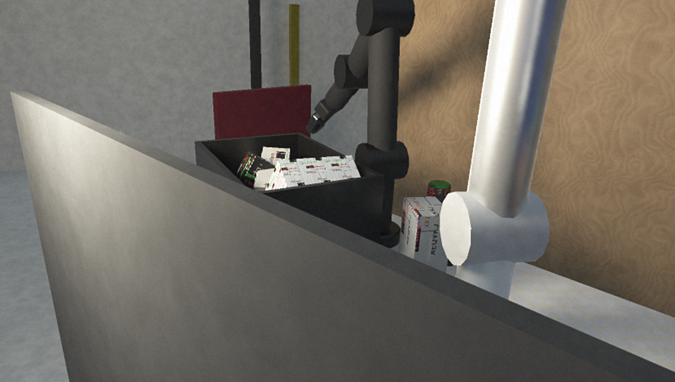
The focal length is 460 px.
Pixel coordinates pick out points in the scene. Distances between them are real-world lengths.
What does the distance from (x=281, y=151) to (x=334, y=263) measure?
77.4cm

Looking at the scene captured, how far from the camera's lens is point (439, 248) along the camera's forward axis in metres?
0.84

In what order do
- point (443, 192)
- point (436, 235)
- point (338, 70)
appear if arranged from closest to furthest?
point (436, 235), point (443, 192), point (338, 70)

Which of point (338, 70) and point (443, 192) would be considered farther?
point (338, 70)

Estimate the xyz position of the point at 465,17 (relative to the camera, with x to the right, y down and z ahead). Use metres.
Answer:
(0.370, -0.502, 1.326)

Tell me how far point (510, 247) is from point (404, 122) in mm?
967

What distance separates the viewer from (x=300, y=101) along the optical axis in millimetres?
2893

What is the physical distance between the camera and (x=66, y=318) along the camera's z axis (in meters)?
0.89

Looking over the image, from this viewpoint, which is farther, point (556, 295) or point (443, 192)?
point (443, 192)

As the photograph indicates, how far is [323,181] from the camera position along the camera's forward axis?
2.708 ft

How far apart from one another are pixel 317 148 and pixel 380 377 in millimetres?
799

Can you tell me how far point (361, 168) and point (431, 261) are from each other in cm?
22.0

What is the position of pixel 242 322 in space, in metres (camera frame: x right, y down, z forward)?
(-0.081, 0.112, 0.391)

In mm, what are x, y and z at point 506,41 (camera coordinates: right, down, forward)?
(209, -186, 569)

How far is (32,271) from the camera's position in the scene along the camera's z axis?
2317mm

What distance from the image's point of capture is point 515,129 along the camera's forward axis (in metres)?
0.59

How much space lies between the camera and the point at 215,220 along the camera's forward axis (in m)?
0.38

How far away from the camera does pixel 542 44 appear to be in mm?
556

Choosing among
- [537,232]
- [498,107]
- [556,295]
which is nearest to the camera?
[498,107]

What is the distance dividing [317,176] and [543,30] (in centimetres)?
42.9

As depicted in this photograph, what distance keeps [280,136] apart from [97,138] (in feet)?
1.96

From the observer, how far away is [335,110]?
1314 millimetres

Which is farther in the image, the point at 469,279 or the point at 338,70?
the point at 338,70
